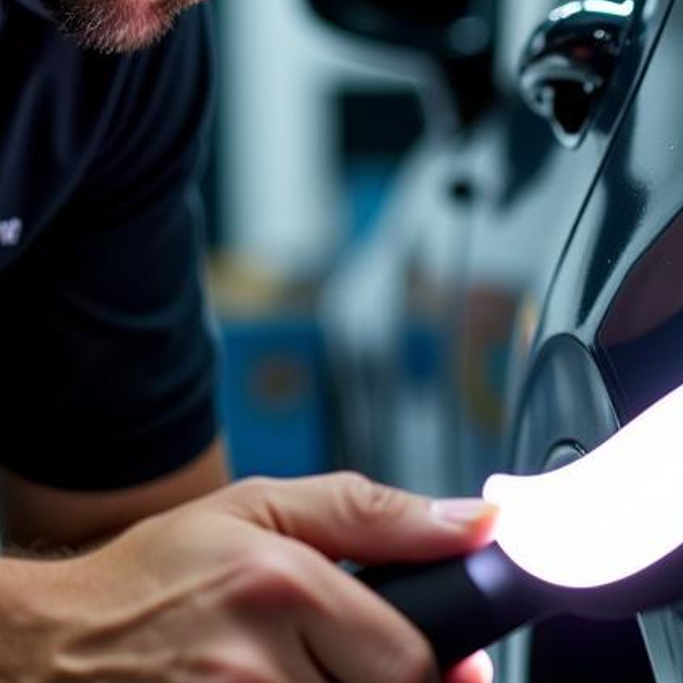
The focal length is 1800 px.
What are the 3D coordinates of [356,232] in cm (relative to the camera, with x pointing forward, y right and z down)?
(678, 6, -41)

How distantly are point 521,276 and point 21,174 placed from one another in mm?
439

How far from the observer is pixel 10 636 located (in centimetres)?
86

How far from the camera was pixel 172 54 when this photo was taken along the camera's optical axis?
4.93 feet

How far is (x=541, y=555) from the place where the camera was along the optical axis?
749mm

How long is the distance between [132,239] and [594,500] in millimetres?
893

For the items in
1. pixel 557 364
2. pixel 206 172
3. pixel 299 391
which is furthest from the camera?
pixel 206 172

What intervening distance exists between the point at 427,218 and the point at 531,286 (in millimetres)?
821

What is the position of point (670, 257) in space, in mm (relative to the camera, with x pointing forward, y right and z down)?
(746, 137, -35)

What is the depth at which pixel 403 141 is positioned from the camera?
728 cm

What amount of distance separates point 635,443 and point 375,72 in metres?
6.68

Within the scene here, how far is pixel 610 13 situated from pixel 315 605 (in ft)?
1.22

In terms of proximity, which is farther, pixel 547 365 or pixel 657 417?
pixel 547 365

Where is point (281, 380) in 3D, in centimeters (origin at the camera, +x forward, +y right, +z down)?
(576, -19, 12)

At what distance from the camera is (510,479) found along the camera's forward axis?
82cm

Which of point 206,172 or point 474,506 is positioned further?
point 206,172

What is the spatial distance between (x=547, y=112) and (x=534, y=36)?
0.05 metres

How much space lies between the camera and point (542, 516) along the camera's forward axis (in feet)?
2.48

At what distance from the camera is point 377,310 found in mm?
2180

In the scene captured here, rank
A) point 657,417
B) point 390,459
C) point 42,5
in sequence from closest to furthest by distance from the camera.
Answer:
point 657,417, point 42,5, point 390,459

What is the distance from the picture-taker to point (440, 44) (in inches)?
71.6

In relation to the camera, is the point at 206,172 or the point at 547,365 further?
the point at 206,172

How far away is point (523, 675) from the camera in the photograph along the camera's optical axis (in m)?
1.01
